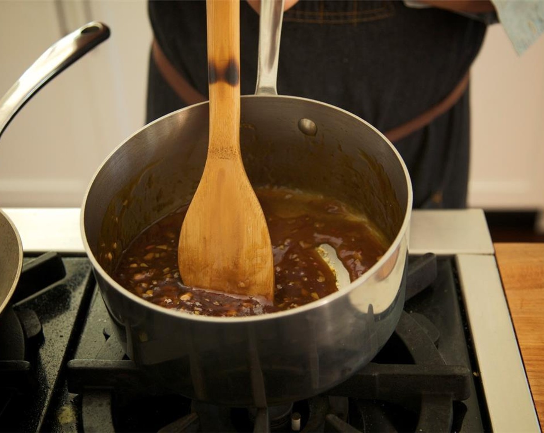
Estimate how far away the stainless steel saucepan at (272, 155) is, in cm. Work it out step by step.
Edge pixels: (81, 231), (410, 231)
Real span ≈ 28.8 cm
Span in the image = 410 − 81 = 329 px
Focal length ≈ 660 px
Depth = focal length × real span / span in the image = 660 × 28.8 / 329 = 57.8 cm
